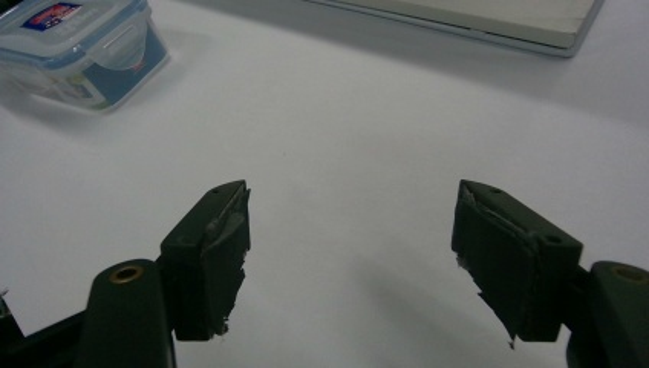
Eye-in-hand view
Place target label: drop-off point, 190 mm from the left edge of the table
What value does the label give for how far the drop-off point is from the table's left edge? The label gives 190 mm.
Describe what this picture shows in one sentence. Two worn black gripper fingers are held open above a white surface, with a clear plastic container with a blue-edged lid at the upper left and part of a flat, pale object with a grey edge at the top right.
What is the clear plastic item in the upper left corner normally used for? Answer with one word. Storage
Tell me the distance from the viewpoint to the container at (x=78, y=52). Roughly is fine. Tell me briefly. Approximately 210 millimetres.
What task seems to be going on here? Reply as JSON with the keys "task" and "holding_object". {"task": "unclear; an open, empty gripper is positioned over a white surface", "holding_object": false}
